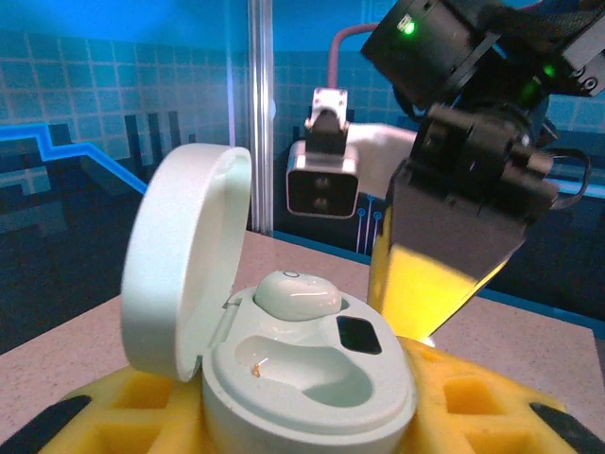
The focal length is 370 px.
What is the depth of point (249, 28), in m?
0.76
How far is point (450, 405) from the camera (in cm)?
6.8
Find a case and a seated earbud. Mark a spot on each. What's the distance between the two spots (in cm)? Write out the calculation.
Case: pixel (312, 426), depth ≈ 5.1 cm
Seated earbud: pixel (295, 294), depth ≈ 8.3 cm
Offset in the image plane ≈ 1.3 cm
Depth offset = 8.3 - 5.1 = 3.2 cm
Distance = sqrt(offset in the image plane^2 + depth offset^2) = sqrt(1.3^2 + 3.2^2) = 3.5 cm
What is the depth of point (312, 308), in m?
0.08
